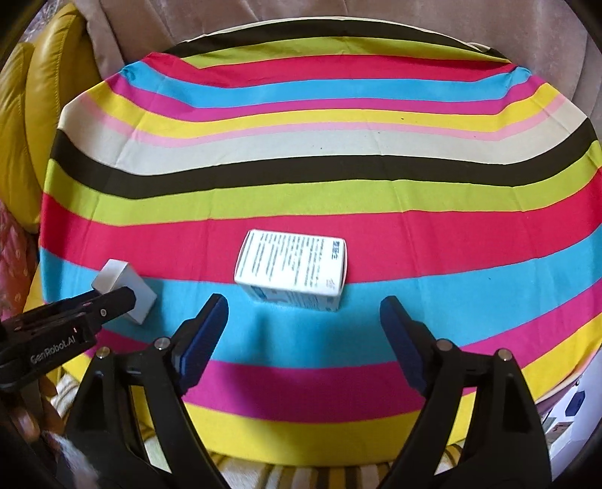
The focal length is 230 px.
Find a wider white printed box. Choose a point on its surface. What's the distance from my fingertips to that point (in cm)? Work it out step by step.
Where the fingertips would meet: at (306, 298), depth ≈ 12.9 cm
Wider white printed box: at (301, 270), depth ≈ 13.8 cm
Forward = object depth - fingertip depth = 13.8 - 12.9 = 0.9 cm
Right of the fingertips ≈ -0.3 cm
Down from the fingertips ≈ -1.5 cm
Straight-line distance = sqrt(forward^2 + right^2 + down^2) = sqrt(0.9^2 + (-0.3)^2 + (-1.5)^2) = 1.8 cm
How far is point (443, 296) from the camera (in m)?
0.158
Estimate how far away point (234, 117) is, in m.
0.333
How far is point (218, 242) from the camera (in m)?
0.202
